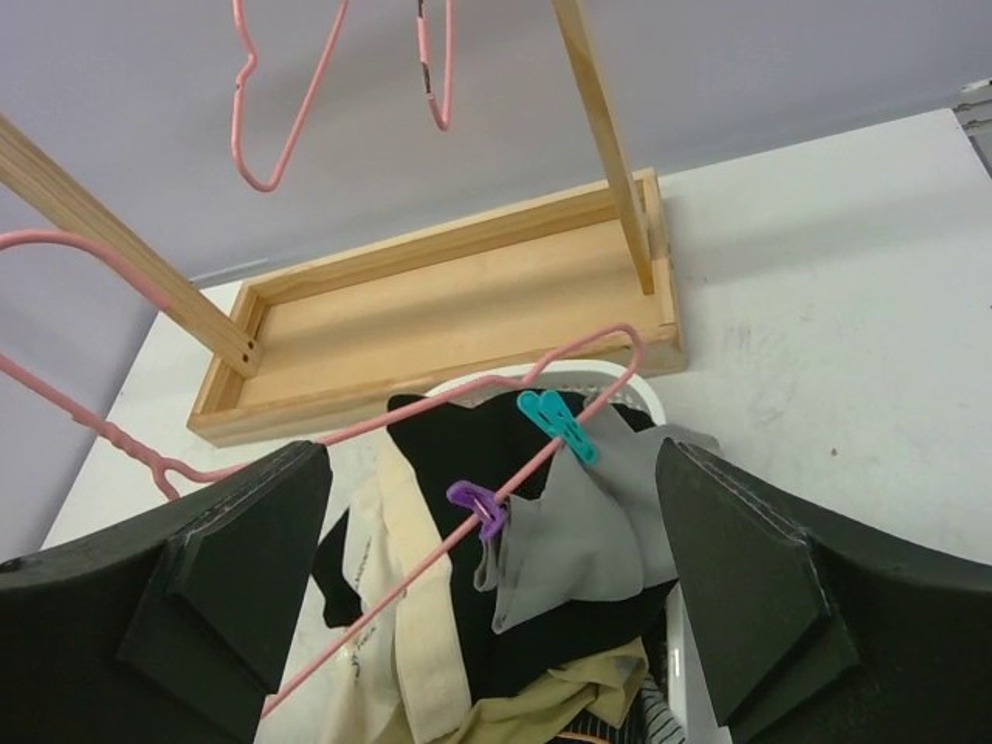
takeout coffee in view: NO
